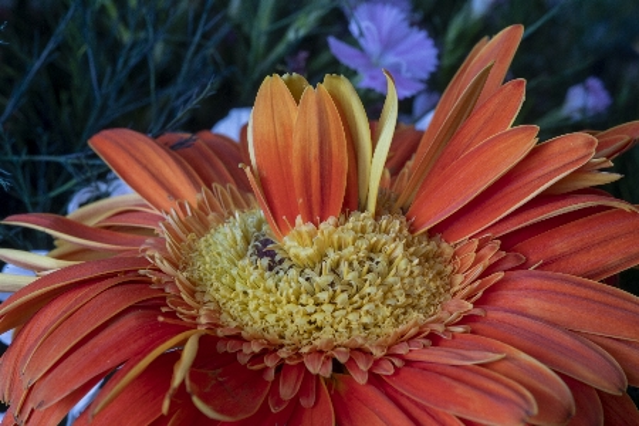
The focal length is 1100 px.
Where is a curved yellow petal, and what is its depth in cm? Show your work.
Position in the image: (382, 142)
Edges: (371, 212), (389, 74)
Apparent span = sqrt((389 - 371)**2 + (212 - 74)**2) = 139 px
Real span ~ 1.8 cm
Depth = focal length * real span / apparent span = 1100 * 1.8 / 139 = 14.2 cm
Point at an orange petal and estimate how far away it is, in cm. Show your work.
Position in the image: (520, 185)
Edges: (443, 236), (591, 137)
Apparent span = sqrt((591 - 443)**2 + (236 - 137)**2) = 178 px
Real span ~ 2.3 cm
Depth = focal length * real span / apparent span = 1100 * 2.3 / 178 = 14.2 cm
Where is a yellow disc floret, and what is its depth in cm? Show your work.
Position in the image: (321, 279)
Edges: (185, 276), (449, 279)
Apparent span = sqrt((449 - 185)**2 + (279 - 276)**2) = 264 px
Real span ~ 3.5 cm
Depth = focal length * real span / apparent span = 1100 * 3.5 / 264 = 14.6 cm
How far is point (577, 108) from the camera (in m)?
0.214
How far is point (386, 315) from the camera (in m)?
0.141
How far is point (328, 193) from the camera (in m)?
0.150
